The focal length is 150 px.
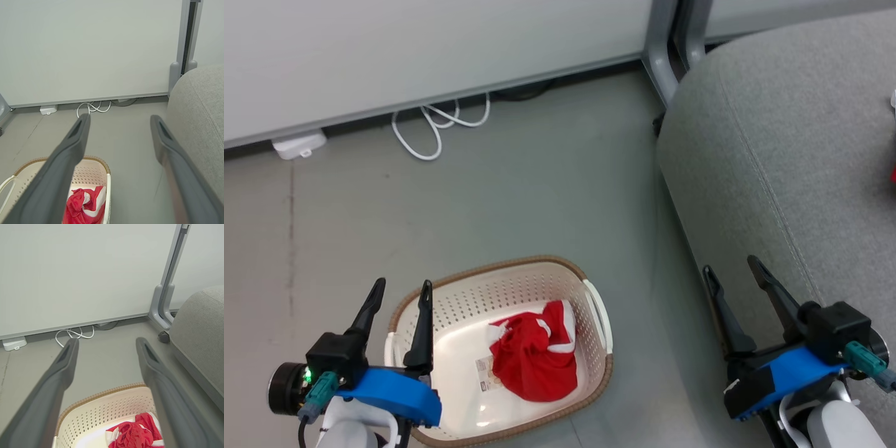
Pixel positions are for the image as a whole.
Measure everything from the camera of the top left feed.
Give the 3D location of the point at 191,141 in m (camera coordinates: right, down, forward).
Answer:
(0.157, 0.059, 0.290)

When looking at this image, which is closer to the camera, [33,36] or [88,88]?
[33,36]

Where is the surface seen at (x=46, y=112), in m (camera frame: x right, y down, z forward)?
(-0.387, 0.005, 0.926)

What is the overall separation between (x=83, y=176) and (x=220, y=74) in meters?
0.494

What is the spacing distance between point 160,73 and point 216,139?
0.543 m

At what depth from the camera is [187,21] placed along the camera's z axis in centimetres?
56.9

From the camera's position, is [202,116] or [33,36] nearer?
[202,116]

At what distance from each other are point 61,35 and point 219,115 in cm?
64.6

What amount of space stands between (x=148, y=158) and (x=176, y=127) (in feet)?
0.870

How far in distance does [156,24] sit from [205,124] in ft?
1.609

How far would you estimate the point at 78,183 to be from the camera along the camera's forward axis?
1.761 ft

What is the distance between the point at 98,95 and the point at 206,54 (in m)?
0.559

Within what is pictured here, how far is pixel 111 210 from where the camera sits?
0.482 m

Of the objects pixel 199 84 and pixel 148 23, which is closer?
pixel 199 84

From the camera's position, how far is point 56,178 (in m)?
0.066

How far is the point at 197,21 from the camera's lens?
1.842 ft

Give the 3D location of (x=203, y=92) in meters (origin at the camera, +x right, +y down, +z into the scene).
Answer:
(0.199, -0.043, 0.318)

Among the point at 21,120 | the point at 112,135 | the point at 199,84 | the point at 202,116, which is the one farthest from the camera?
the point at 21,120

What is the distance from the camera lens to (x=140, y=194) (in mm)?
503

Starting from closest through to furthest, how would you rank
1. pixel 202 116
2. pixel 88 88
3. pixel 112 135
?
pixel 202 116
pixel 112 135
pixel 88 88

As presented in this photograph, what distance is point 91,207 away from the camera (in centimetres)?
41.6

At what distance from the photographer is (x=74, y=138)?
0.087 meters

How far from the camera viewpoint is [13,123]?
912mm
